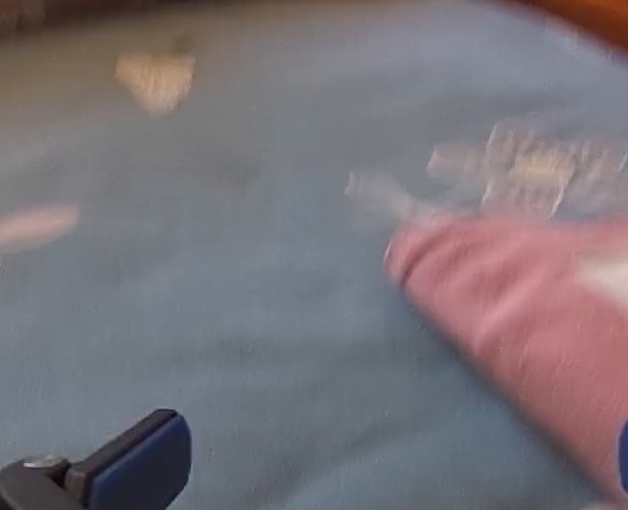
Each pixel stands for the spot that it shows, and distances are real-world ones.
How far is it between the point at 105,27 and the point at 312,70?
299 mm

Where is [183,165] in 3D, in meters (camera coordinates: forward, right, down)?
(0.515, -0.096, -0.065)

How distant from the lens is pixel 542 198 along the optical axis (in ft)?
1.61

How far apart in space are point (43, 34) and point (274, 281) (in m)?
0.58

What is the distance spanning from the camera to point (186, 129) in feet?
1.86

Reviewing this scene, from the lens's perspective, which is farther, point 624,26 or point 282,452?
point 624,26

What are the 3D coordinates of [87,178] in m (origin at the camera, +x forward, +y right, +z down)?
(0.500, -0.165, -0.054)

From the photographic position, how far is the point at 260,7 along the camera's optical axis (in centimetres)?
87.2

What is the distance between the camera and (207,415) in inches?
12.61

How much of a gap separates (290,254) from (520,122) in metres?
0.28

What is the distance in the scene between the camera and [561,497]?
0.920 feet

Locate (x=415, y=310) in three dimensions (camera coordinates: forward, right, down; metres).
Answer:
(0.382, 0.054, 0.030)

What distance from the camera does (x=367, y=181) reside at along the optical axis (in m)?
0.50

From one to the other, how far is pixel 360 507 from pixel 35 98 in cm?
51.3

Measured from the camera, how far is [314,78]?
2.174ft

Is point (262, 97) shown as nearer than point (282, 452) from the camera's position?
No

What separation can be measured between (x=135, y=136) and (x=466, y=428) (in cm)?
36.4

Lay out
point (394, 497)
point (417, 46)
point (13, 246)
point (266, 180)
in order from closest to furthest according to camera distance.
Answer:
point (394, 497)
point (13, 246)
point (266, 180)
point (417, 46)

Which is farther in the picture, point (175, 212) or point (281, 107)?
point (281, 107)

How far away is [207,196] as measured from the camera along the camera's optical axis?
1.581 feet

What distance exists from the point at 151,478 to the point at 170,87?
56.0 cm

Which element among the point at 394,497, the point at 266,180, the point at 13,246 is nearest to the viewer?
the point at 394,497

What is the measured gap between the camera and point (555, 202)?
0.48 meters
